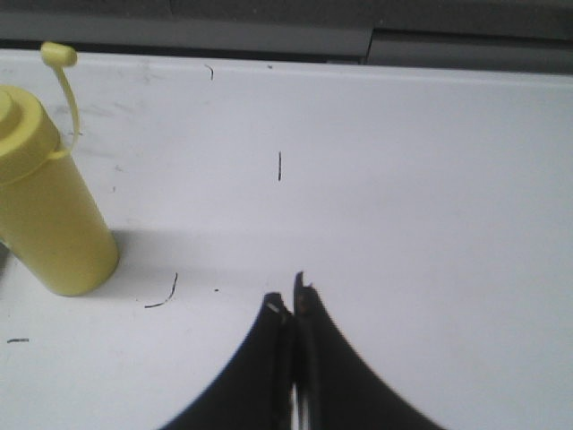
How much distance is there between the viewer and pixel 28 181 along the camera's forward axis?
0.242 meters

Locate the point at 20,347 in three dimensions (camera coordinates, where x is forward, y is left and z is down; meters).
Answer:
(0.325, 0.192, 0.104)

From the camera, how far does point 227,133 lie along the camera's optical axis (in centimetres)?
46.0

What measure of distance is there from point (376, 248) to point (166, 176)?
0.681 ft

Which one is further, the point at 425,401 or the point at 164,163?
the point at 164,163

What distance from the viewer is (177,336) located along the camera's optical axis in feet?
1.101

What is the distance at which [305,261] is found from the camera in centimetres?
37.9

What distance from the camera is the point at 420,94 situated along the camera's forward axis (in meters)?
0.513

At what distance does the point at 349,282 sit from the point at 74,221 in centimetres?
21.4

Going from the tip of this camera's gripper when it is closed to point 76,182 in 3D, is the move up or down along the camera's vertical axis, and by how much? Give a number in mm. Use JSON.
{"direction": "up", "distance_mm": 46}

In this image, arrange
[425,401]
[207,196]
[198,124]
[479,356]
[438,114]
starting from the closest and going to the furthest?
[425,401]
[479,356]
[207,196]
[198,124]
[438,114]

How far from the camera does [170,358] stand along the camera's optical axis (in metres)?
0.326

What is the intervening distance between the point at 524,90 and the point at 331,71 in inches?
9.00

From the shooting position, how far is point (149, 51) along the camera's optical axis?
529 millimetres

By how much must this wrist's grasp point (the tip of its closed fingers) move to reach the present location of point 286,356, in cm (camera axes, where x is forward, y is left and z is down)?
(-3.1, 0.2, -0.3)

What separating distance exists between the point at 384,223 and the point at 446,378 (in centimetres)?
13.8

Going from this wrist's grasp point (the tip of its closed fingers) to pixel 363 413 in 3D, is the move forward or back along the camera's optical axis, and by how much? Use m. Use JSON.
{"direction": "back", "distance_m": 0.053}

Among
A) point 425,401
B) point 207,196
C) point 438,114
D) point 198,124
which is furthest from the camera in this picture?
point 438,114

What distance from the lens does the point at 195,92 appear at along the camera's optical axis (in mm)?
493

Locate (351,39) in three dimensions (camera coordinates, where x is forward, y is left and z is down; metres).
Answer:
(0.515, -0.079, -0.191)

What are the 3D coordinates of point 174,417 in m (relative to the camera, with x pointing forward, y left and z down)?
(0.303, 0.075, 0.145)

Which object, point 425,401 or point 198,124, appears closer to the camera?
point 425,401

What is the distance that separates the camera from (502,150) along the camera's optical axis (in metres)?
0.468

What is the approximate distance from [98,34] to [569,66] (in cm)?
56.6

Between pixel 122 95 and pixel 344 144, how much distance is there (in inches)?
9.71

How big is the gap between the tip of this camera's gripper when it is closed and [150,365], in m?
0.244
